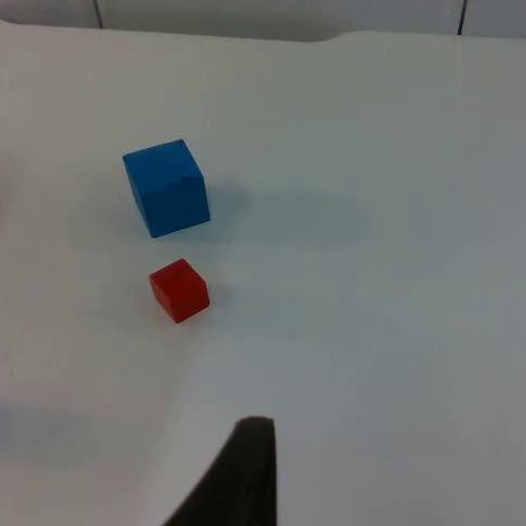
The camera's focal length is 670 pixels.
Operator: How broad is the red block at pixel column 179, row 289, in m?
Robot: I'd put it at 0.036m.
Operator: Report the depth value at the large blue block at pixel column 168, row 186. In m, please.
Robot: 0.495m, roughly.
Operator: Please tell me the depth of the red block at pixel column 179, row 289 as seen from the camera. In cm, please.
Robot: Roughly 46.0cm from the viewpoint.
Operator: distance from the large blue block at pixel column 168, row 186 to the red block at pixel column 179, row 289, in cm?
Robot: 8.4cm
